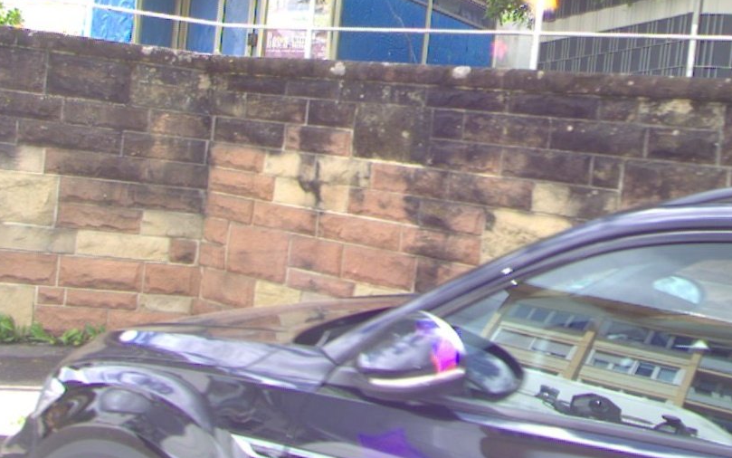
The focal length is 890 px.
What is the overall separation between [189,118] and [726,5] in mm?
4066

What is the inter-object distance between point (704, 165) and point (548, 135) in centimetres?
81

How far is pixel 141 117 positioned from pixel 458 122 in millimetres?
2174

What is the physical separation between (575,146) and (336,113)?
1.53 m

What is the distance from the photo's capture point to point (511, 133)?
4539 mm

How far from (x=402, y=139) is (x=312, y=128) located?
2.12ft

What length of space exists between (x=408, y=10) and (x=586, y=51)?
23.8 ft

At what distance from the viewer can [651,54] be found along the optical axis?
281 inches

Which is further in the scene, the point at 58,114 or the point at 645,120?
the point at 58,114

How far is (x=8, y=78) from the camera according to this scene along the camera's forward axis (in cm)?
564

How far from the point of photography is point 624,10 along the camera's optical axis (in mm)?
7504

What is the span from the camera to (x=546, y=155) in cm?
444

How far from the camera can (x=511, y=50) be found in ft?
60.3

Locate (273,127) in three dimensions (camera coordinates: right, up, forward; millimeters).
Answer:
(-546, 604, 5516)

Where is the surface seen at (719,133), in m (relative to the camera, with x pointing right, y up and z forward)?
(1.62, 0.42, 3.91)

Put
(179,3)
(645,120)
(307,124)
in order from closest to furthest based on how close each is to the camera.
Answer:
(645,120) → (307,124) → (179,3)

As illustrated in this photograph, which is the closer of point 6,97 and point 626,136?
point 626,136

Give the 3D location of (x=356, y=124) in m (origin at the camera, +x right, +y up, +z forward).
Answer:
(-0.04, 0.59, 5.17)

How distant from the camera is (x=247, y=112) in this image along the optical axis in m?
5.66

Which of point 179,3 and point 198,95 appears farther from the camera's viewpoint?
point 179,3

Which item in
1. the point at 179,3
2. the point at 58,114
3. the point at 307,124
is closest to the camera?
the point at 307,124

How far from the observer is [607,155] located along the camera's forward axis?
4248 mm

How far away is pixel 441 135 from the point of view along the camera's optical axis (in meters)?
4.80
